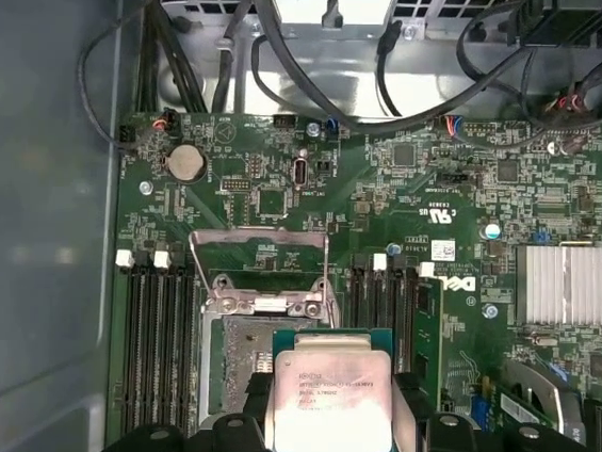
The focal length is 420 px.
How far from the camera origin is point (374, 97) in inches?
9.97

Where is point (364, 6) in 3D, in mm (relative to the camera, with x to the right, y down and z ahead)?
(24, -84, 160)

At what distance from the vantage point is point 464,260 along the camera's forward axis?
23.3 cm

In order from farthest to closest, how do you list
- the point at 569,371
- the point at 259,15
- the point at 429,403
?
the point at 569,371 → the point at 259,15 → the point at 429,403

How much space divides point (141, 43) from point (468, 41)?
0.20 m

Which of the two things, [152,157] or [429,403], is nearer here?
[429,403]

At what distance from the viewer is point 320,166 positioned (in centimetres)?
23.3

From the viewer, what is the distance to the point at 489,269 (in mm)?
231

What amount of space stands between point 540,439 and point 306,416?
0.258ft

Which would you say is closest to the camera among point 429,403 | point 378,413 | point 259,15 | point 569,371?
point 429,403

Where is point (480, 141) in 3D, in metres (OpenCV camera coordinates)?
(0.101, -0.048, 0.236)

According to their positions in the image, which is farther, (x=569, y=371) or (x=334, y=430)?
(x=569, y=371)

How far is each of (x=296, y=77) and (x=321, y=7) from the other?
3.5 centimetres

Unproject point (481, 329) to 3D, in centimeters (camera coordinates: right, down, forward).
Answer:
(9.9, 5.7, 23.0)

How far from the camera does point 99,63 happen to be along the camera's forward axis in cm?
22.3

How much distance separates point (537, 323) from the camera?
0.726 ft

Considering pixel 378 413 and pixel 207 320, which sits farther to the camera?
pixel 207 320

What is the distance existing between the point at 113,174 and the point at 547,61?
25.8 cm

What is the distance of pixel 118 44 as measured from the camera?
240 millimetres

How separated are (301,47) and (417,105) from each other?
7.9 centimetres

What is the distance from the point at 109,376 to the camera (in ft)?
0.79

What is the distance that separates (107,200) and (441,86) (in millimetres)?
205

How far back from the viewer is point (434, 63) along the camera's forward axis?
9.99 inches
